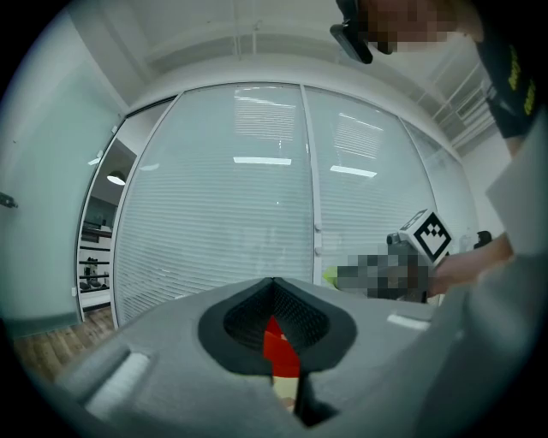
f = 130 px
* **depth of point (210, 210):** 53.0 centimetres
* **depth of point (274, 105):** 71.0 centimetres
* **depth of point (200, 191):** 54.8 centimetres
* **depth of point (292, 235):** 52.2 centimetres
